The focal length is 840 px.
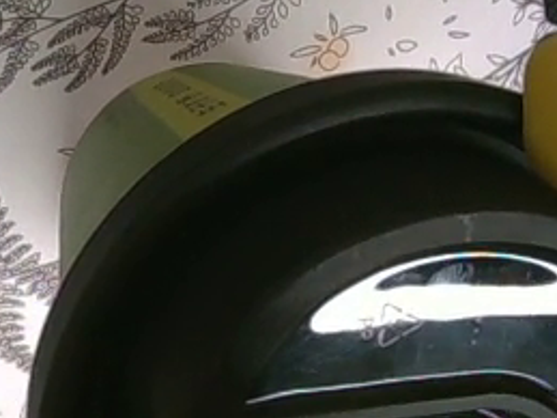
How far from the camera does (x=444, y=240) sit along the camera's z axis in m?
0.084

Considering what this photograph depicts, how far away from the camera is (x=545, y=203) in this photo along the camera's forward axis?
8.9 centimetres

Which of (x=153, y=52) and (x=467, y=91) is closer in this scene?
(x=467, y=91)

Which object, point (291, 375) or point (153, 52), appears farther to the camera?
point (153, 52)

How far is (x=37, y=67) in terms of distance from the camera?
184 mm

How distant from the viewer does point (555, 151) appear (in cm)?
9.5

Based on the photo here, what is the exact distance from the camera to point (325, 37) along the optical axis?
0.670 ft

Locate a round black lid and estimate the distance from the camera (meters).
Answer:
(433, 341), 0.093 meters

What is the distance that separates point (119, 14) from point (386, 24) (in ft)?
0.216

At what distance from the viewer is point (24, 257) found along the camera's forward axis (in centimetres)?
19.7

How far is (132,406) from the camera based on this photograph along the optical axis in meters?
0.091

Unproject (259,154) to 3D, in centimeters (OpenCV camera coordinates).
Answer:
(-0.2, -0.6, 8.7)

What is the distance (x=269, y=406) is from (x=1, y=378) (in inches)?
5.44

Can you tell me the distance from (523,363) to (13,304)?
0.137 m

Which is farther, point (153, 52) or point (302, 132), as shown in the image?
point (153, 52)

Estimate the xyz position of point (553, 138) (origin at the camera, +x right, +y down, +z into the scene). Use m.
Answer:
(0.029, -0.008, 0.095)

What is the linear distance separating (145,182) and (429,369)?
3.7 cm

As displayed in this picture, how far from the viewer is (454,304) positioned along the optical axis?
9.1 centimetres
